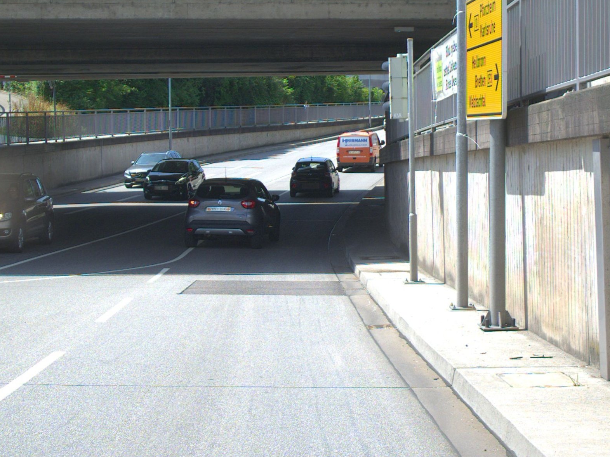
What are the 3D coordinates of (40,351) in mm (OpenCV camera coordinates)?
(-2562, 1189, 12873)

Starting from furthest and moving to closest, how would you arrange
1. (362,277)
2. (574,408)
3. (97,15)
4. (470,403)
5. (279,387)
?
(97,15) > (362,277) > (279,387) > (470,403) > (574,408)

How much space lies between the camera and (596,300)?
10626 millimetres

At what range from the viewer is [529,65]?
532 inches

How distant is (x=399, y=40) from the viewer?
36.7 m

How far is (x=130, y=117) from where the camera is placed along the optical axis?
6411cm

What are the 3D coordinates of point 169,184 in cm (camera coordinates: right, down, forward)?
(-502, -163, 4942)

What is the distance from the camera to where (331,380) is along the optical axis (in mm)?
11161

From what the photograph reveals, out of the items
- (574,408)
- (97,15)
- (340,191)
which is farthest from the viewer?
(340,191)

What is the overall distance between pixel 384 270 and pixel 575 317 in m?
10.8

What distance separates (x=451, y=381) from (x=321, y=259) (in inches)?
631

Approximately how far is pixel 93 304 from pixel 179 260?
8584 mm

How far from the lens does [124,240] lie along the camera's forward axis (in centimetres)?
3214

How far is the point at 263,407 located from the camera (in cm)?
966

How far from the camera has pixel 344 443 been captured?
8.39 meters

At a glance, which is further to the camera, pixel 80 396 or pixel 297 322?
pixel 297 322

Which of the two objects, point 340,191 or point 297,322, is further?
point 340,191

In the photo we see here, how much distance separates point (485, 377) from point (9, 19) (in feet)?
62.4

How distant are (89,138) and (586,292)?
49571mm

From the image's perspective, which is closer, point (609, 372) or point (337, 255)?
point (609, 372)

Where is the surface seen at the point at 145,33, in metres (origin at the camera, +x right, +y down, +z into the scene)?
(-3.82, -4.62, 31.65)

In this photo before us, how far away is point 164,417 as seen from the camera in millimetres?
9313

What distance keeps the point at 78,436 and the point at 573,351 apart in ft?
15.9
